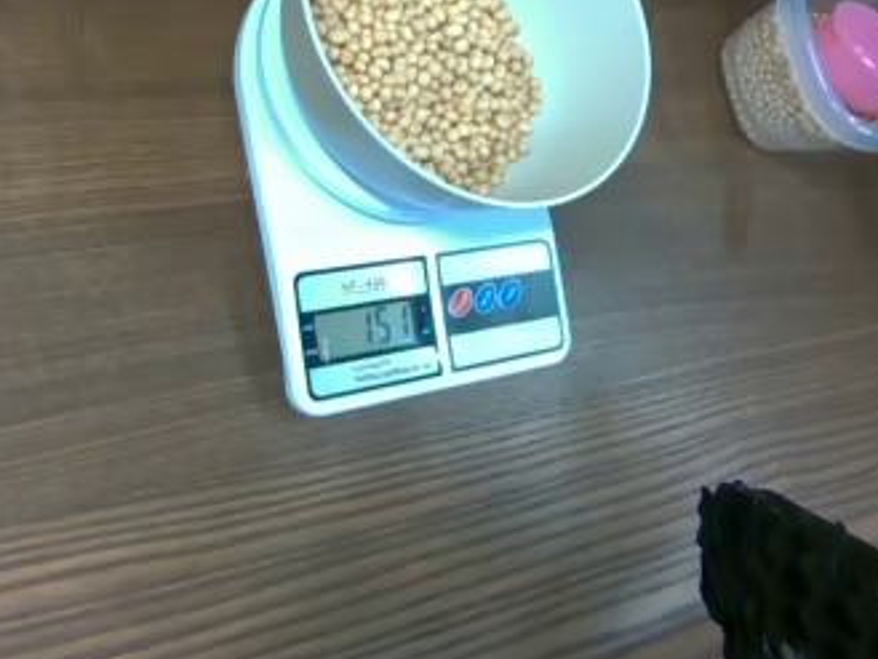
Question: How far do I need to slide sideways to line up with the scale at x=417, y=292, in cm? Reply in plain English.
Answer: Taken left-right from the claw, the scale at x=417, y=292 is located 4.3 centimetres right.

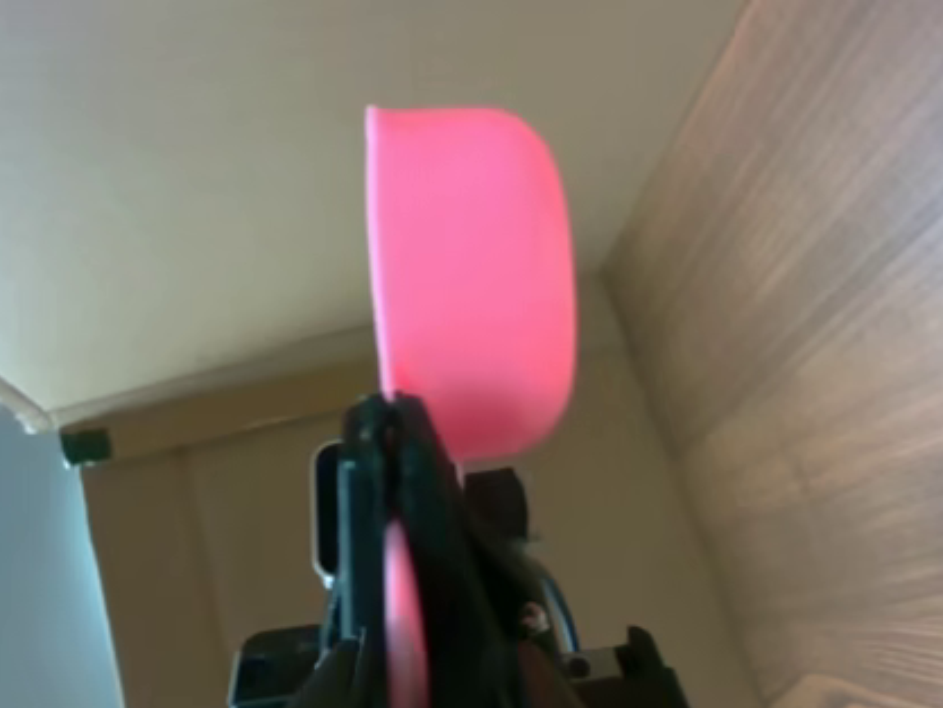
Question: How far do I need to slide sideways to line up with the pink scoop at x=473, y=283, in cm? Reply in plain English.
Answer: Taken left-right from the claw, the pink scoop at x=473, y=283 is located 0.6 centimetres right.

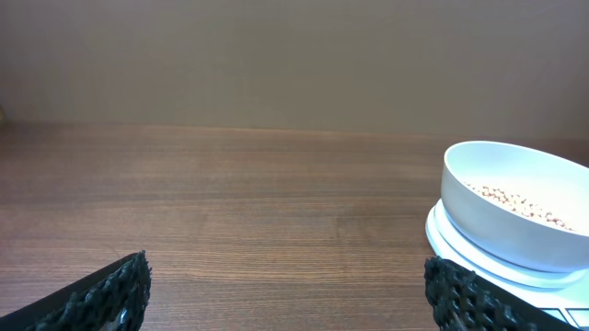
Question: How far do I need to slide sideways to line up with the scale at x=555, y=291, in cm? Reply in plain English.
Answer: Taken left-right from the claw, the scale at x=555, y=291 is located 23.9 centimetres right.

